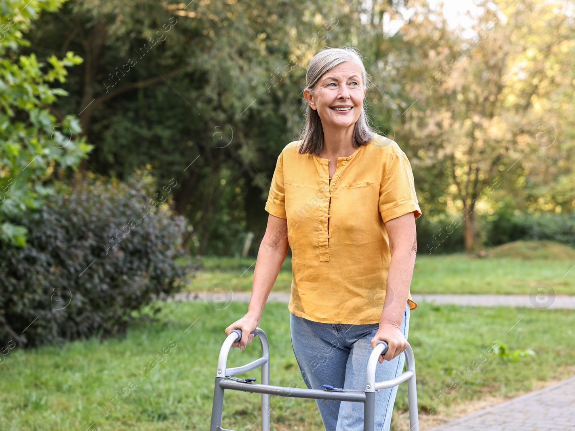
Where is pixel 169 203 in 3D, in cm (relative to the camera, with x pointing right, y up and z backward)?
(-275, 27, -1453)

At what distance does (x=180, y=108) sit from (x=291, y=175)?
1550 cm

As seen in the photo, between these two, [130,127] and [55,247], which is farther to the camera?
[130,127]

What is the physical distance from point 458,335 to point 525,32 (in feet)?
57.6

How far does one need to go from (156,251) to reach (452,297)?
6374 millimetres

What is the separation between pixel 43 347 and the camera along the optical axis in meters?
6.80

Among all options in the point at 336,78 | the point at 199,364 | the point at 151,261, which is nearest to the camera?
the point at 336,78

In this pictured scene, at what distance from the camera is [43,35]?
54.0 ft

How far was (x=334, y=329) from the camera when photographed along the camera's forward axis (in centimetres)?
248

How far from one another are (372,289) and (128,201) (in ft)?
19.9

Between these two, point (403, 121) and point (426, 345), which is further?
point (403, 121)

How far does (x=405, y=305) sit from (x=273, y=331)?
18.6 feet

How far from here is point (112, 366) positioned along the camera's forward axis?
6.12 meters

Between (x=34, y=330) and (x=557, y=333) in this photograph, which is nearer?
(x=34, y=330)

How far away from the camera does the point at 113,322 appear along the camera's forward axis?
767cm

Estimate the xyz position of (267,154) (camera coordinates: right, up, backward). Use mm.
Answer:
(-578, 1787, -18172)

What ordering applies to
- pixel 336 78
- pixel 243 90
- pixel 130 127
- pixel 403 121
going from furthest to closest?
pixel 403 121 → pixel 130 127 → pixel 243 90 → pixel 336 78

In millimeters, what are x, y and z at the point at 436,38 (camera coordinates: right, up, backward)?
(4856, 5793, -20154)

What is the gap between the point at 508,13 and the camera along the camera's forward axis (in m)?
22.3

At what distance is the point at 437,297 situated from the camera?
12.0m

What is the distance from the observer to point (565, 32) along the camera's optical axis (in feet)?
73.0

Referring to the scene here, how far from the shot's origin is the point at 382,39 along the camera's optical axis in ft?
62.3

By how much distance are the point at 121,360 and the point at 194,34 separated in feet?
33.2
